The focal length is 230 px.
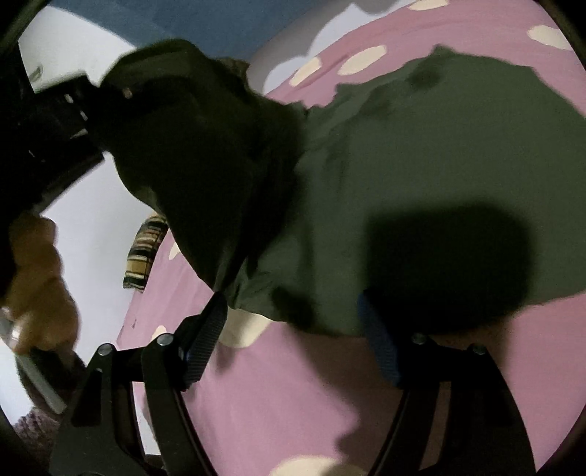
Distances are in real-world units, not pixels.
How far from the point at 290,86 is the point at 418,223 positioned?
51.6cm

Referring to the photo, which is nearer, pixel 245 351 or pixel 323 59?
pixel 245 351

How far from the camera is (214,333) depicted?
0.300 ft

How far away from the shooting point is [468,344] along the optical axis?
7.3cm

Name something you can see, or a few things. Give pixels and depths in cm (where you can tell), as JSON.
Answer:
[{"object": "garment", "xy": [421, 146]}, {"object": "sheet", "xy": [293, 385], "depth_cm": 13.0}]

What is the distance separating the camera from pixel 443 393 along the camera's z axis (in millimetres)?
67

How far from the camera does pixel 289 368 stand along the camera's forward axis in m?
0.140

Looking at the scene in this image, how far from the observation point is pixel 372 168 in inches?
5.39

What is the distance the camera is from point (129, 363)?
0.184 feet

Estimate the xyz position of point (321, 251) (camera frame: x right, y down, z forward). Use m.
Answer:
(0.016, 0.011, 0.145)

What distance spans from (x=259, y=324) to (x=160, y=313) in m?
0.334

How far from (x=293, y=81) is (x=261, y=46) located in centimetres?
23.8

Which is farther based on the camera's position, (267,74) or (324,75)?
(267,74)

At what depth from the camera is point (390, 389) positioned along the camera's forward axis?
0.088m

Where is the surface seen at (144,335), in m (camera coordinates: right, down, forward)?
(-0.373, 0.246, 0.423)

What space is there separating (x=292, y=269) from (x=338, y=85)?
0.842 ft

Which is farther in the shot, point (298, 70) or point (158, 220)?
point (158, 220)

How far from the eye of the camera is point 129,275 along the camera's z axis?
0.689 metres
